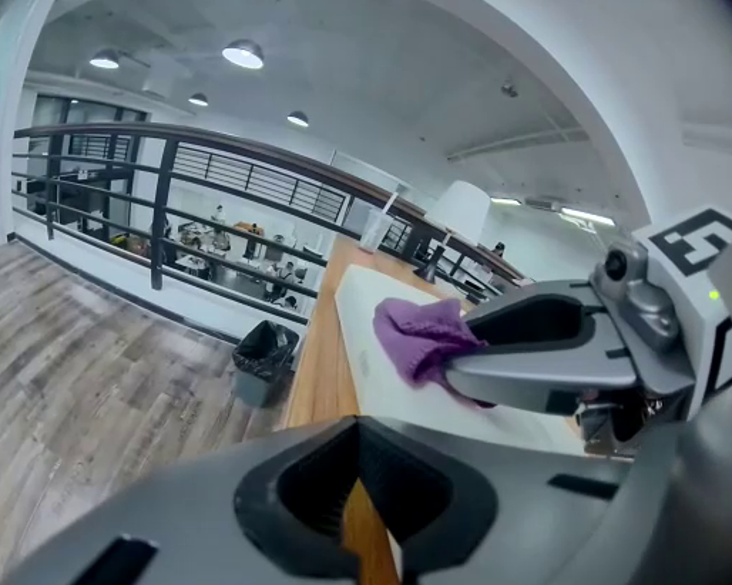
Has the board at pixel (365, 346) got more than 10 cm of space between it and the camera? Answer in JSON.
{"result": true}

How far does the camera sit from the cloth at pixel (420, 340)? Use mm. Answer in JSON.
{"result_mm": 127}

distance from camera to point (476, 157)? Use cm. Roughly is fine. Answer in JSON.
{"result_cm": 452}

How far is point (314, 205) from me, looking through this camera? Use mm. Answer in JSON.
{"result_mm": 5205}

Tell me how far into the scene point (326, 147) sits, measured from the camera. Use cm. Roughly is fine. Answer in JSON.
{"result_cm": 506}

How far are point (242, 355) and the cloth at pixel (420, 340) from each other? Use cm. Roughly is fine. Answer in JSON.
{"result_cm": 80}

